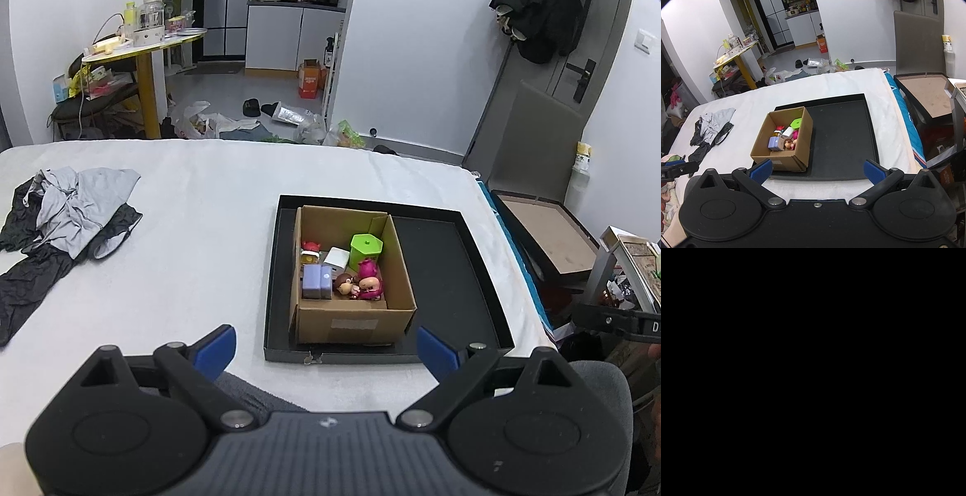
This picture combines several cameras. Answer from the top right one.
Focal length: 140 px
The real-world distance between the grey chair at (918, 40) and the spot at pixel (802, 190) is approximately 38.3 inches.
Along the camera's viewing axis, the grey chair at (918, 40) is 22.5 inches out.
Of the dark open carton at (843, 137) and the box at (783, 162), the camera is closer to the box.
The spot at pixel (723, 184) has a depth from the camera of 2.4 inches.
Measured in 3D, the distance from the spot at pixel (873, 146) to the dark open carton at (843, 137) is 4.4 inches.
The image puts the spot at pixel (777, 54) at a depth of 112.5 inches.
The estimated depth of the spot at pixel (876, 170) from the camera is 4.0 inches.
